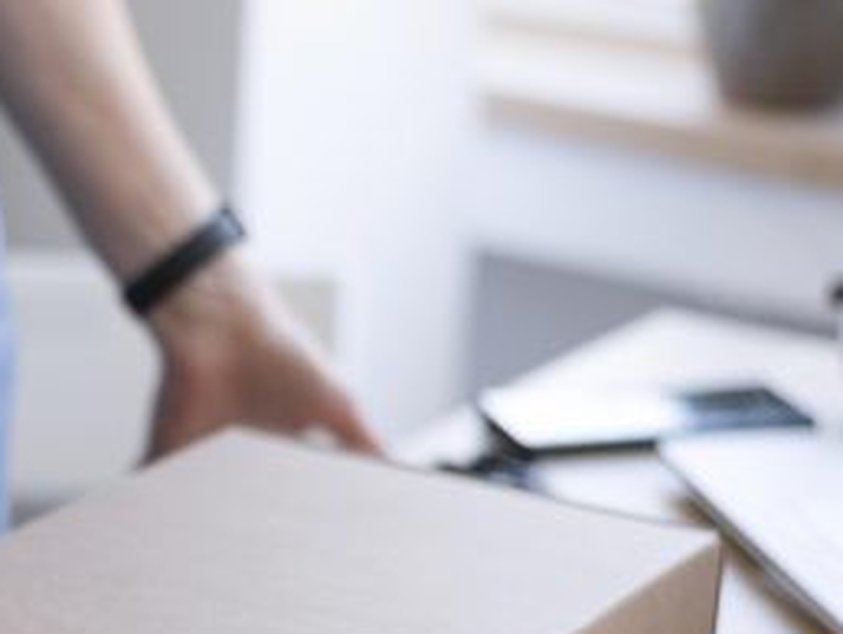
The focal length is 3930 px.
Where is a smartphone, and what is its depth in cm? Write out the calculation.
Location: (625, 416)
Edges: (485, 423), (802, 413)
Span in pixels = √((802 − 485)² + (423 − 413)²) = 317 px
Real span ≈ 14.9 cm
Distance = focal length × real span ÷ span in pixels = 3930 × 14.9 ÷ 317 = 184.7 cm
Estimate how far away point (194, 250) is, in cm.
177.4
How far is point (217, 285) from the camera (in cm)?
178.2
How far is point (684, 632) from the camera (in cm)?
146.0
